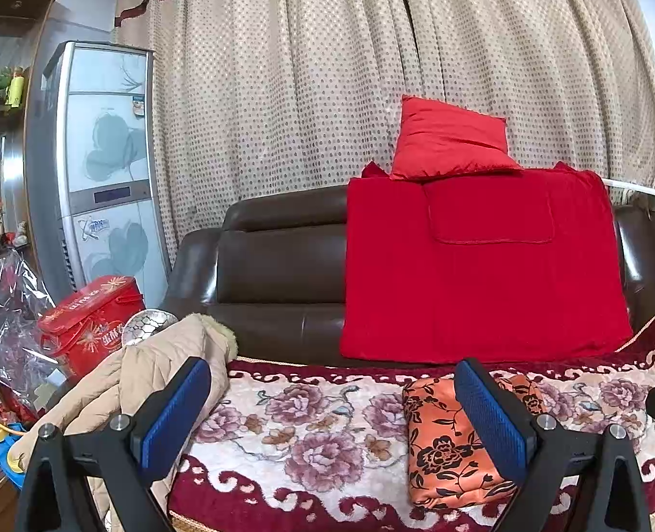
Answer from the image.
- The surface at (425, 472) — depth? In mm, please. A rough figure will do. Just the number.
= 319
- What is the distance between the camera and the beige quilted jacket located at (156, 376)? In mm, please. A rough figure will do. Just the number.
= 491
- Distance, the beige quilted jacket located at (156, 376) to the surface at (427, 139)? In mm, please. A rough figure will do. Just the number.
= 996
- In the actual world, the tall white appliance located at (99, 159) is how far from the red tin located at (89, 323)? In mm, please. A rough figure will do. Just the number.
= 728
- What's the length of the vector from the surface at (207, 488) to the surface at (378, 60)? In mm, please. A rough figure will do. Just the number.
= 1335
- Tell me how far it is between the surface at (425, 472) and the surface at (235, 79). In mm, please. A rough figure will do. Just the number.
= 1358
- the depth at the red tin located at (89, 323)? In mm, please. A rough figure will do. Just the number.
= 558
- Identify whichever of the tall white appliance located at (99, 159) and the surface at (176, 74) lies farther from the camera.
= surface at (176, 74)
